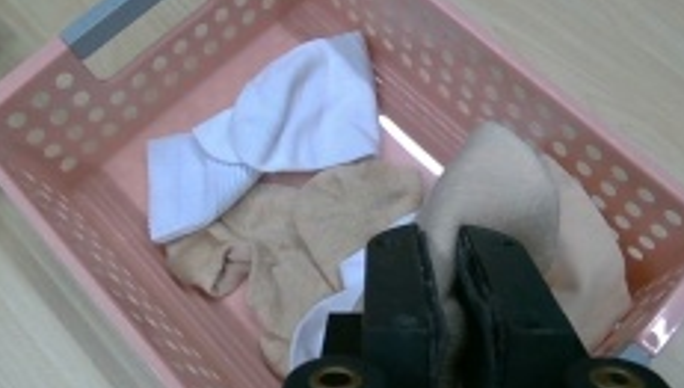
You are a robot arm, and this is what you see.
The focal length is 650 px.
Operator: At what distance from the camera does the spot at (410, 371) appear in centimetres? Just the number.
Robot: 7.7
Operator: The beige sock near (513, 191) closer than 26 centimeters to the lens?
Robot: yes
Operator: What's the depth of the spot at (451, 134) in this frame in centimetres? Just the number.
Robot: 37.4
Operator: Does the pink perforated basket near (37, 108) appear deeper in the image than the spot at (164, 345)?
Robot: yes
Operator: depth of the spot at (282, 211)
I need it in centimetres. Just the number.
Robot: 36.0
